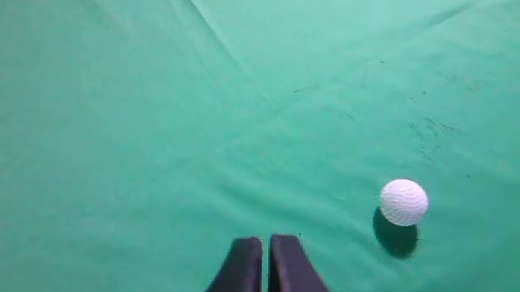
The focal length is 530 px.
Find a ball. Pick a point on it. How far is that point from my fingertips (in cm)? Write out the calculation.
Where the fingertips would meet: at (269, 277), depth ≈ 12.0 cm
Ball: at (404, 198), depth ≈ 45.0 cm
Ahead = object depth − fingertip depth = 45.0 − 12.0 = 33.0 cm
Right of the fingertips ≈ 12.1 cm
Down from the fingertips ≈ 2.0 cm
Straight-line distance = √(ahead² + right² + down²) = √(33.0² + 12.1² + 2.0²) = 35.2 cm
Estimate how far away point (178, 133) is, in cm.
47.2
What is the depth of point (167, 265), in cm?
42.0
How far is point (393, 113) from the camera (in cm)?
52.3
